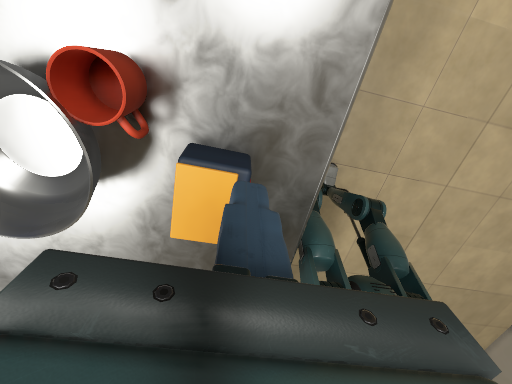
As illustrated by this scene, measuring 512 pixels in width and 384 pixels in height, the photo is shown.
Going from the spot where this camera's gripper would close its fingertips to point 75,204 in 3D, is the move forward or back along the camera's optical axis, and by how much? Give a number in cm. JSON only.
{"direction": "forward", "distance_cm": 25.2}

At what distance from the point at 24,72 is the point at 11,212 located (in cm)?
23.6

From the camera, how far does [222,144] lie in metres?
0.424

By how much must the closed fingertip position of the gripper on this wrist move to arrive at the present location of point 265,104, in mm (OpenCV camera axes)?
(20, -144, 244)

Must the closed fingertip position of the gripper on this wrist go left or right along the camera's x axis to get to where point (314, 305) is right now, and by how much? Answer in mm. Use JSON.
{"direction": "right", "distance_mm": 20}

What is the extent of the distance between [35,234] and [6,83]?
22.2 centimetres

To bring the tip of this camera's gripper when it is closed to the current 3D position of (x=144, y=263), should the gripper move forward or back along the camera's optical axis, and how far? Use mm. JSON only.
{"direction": "back", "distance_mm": 91}

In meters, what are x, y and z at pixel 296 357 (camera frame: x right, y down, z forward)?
(0.008, 0.034, 0.051)

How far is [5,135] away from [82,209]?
193 millimetres

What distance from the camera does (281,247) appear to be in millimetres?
99

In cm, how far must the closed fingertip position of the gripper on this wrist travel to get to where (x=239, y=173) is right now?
21.5

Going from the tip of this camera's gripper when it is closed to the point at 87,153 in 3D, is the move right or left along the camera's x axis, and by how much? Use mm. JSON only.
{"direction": "left", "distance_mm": 214}

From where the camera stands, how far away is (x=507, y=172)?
1.505 meters

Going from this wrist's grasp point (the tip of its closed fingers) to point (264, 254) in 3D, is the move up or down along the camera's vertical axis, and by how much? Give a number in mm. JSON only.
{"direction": "down", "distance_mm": 21}

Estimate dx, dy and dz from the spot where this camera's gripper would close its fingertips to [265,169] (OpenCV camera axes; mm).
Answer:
(23, -44, 297)

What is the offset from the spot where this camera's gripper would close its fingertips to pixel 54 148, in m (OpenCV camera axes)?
(-0.329, -0.075, 0.255)

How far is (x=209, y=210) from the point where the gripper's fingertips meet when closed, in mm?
243

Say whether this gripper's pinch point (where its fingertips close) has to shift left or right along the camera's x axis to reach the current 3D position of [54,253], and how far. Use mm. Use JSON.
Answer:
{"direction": "left", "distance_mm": 42}

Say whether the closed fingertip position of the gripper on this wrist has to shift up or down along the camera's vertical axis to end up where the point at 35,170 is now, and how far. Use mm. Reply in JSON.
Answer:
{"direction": "up", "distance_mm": 40}

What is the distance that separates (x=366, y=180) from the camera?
1.487 metres
